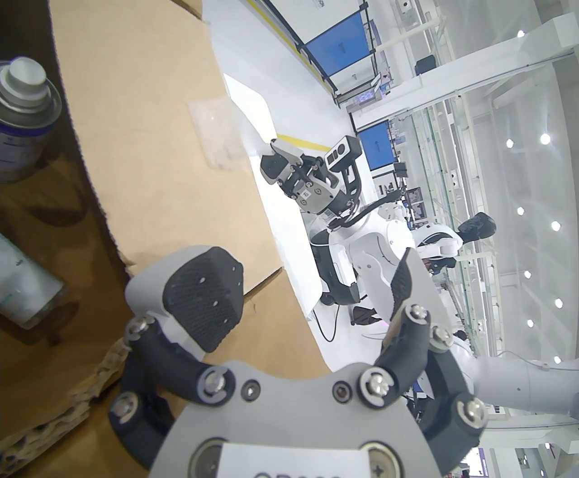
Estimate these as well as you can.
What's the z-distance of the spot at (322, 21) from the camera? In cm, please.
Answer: Approximately 285.0 centimeters.
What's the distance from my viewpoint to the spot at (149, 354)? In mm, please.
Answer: Close to 67 millimeters.
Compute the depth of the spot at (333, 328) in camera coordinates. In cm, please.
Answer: The spot at (333, 328) sits about 215.8 centimeters away.
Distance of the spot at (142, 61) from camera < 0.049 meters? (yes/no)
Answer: No
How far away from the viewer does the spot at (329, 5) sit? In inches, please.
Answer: Approximately 102.5 inches.
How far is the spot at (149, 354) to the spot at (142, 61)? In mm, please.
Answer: Somewhere around 151 millimeters.
